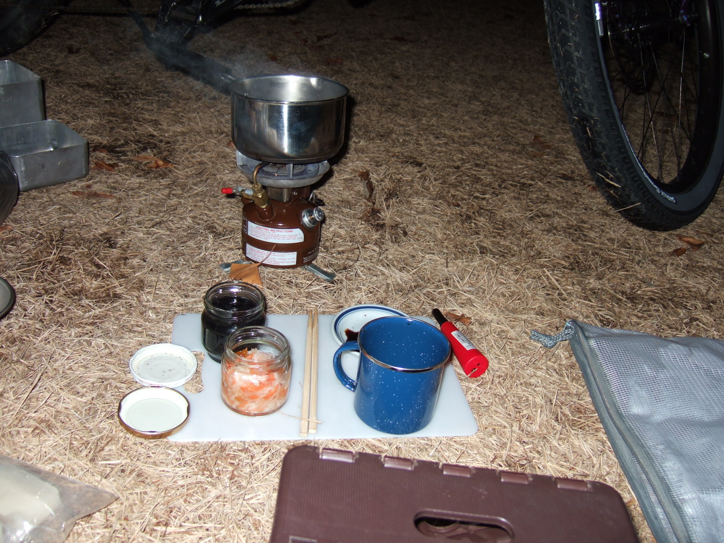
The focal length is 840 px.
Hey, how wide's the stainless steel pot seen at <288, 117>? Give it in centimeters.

12.7 cm

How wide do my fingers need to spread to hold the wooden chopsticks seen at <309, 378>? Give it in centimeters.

1.2 cm

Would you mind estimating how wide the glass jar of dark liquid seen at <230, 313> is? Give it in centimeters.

6.9 cm

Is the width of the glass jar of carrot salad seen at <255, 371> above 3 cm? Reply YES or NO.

YES

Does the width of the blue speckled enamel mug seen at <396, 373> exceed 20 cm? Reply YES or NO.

NO

